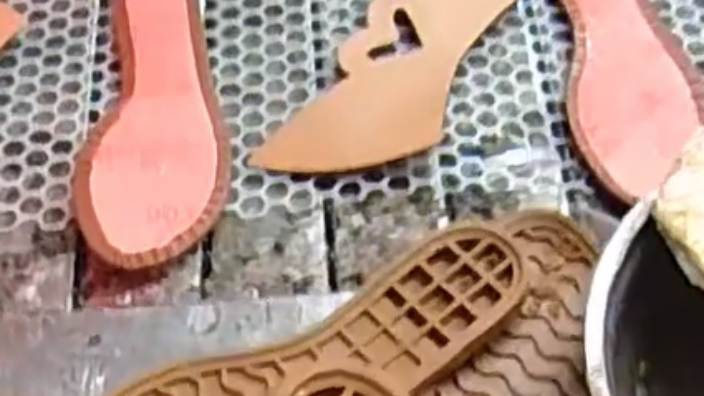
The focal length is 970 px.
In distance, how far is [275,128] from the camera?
55.7 centimetres

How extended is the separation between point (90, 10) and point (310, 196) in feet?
0.645

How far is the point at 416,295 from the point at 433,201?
0.326 feet

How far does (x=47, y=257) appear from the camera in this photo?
510 millimetres

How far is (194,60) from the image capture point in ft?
1.878

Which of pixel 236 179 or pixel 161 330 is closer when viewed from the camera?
pixel 161 330

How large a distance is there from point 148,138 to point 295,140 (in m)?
0.082

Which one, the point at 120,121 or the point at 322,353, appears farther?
the point at 120,121

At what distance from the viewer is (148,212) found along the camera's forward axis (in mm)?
506

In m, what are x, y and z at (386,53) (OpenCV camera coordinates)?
(0.020, -0.084, 0.582)

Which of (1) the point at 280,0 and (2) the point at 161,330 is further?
(1) the point at 280,0

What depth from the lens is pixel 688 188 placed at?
411 mm

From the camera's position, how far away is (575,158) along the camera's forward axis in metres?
0.542

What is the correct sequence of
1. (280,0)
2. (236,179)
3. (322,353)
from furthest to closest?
(280,0), (236,179), (322,353)

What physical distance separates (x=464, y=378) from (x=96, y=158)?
23.8 centimetres

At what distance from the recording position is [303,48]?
592 mm

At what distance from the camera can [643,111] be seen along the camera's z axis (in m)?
0.549

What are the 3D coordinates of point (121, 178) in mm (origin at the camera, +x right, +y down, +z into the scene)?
(-123, -10, 519)

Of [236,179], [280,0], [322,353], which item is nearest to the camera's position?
[322,353]

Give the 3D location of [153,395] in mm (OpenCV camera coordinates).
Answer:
(-87, 86, 416)

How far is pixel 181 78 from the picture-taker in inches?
22.26

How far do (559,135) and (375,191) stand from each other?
11.4cm

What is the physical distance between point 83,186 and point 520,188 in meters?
0.234
